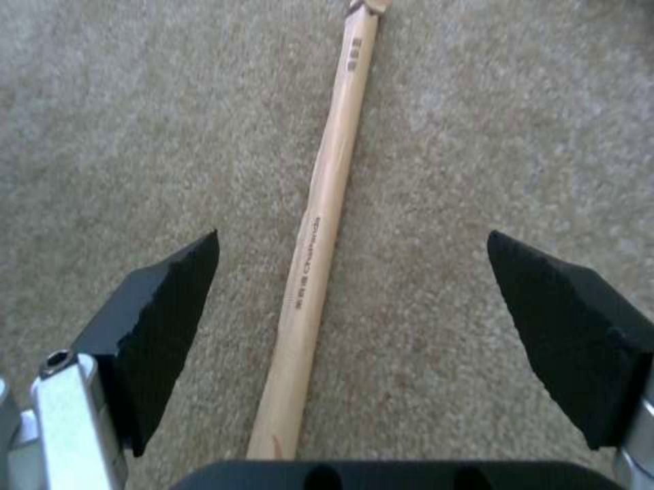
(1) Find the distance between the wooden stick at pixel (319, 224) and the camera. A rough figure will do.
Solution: Approximately 16 cm
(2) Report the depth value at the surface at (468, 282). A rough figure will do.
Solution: Approximately 16 cm
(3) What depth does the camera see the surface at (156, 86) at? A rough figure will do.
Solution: Approximately 20 cm
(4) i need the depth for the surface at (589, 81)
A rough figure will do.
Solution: Approximately 18 cm
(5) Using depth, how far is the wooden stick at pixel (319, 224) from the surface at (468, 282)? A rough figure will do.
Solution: Approximately 7 cm
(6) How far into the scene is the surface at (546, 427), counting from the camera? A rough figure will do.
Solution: Approximately 14 cm
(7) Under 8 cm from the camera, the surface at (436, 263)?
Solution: No
